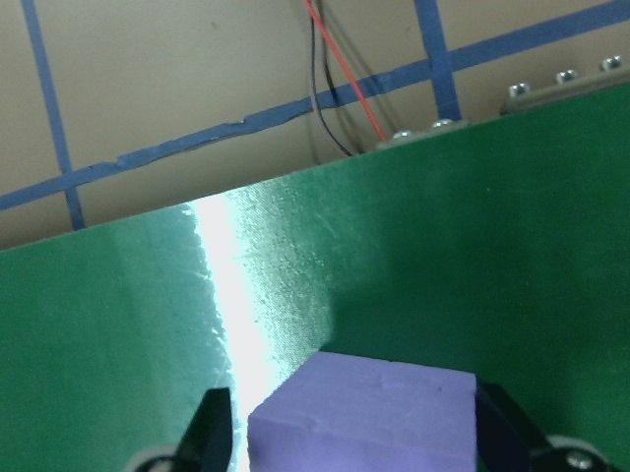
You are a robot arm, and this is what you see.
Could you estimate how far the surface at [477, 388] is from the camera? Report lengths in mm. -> 153 mm.
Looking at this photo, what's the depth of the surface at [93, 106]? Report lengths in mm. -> 285 mm.
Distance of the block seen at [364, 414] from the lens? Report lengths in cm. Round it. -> 13 cm.
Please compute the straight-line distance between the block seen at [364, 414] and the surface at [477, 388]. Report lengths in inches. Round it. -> 2 in.
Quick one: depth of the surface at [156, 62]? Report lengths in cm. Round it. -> 27 cm.
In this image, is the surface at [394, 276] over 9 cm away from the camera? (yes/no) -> Yes.
